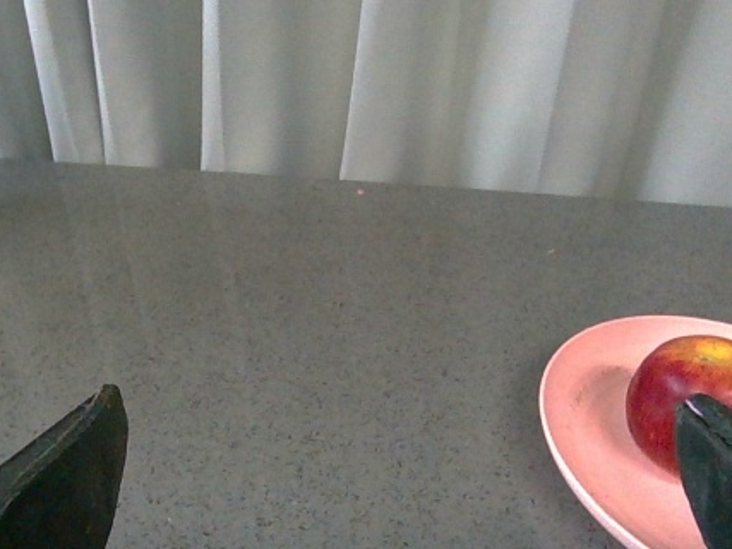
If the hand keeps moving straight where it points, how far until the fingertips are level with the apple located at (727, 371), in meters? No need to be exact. 0.21 meters.
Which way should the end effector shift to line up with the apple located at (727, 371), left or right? Right.
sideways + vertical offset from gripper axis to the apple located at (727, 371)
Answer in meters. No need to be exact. Right by 0.20 meters, down by 0.16 meters.
